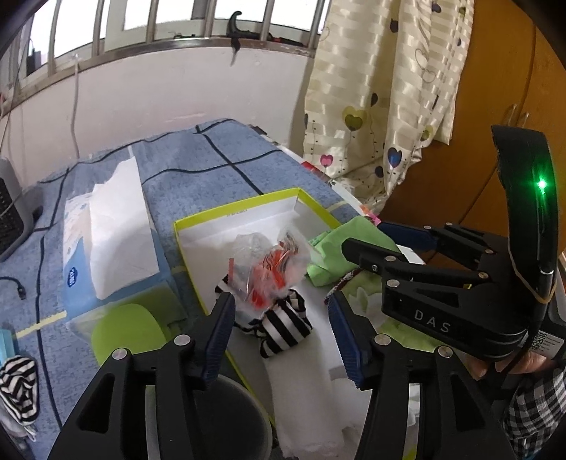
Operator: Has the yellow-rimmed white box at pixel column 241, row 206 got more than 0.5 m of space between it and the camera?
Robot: No
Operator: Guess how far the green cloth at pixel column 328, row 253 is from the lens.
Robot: It's roughly 19.2 cm from the lens.
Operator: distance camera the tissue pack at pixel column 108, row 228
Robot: About 12.5 cm from the camera.
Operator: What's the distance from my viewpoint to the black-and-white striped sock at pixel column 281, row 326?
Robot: It's about 12.2 cm away.
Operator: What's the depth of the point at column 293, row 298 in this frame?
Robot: About 13.5 cm.
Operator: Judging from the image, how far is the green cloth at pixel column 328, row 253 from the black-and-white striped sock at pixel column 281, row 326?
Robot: Estimated: 8.9 cm.
